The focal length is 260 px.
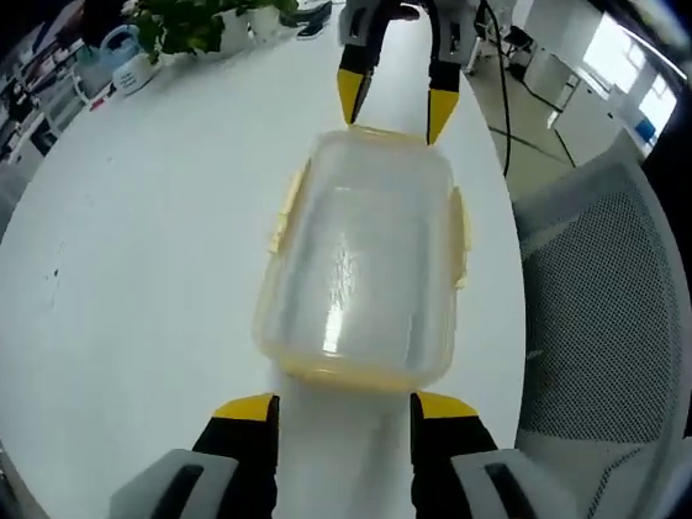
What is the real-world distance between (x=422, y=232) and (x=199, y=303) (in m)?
0.213

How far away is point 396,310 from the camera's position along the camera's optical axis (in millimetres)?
206

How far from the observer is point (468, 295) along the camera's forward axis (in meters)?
0.214

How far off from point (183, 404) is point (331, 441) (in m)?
0.127

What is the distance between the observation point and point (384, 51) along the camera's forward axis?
443mm

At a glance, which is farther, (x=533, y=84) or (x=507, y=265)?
(x=533, y=84)

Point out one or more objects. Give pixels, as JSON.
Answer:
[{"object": "mesh chair", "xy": [608, 308]}, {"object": "clear plastic food container", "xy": [362, 265]}, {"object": "white table", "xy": [127, 247]}]

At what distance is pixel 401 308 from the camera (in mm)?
207

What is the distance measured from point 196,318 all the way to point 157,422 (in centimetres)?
10.8

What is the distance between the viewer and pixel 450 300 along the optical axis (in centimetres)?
21.1

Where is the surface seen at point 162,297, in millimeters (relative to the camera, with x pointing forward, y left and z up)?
(200, 173, -33)

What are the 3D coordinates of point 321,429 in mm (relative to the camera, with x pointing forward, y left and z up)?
(164, 20, -125)

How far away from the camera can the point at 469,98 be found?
1.224 feet

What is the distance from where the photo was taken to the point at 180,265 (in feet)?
0.703

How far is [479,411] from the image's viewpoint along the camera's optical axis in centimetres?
17.1

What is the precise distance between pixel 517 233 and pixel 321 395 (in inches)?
11.09

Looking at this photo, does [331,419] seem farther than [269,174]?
No

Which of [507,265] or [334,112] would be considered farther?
[334,112]
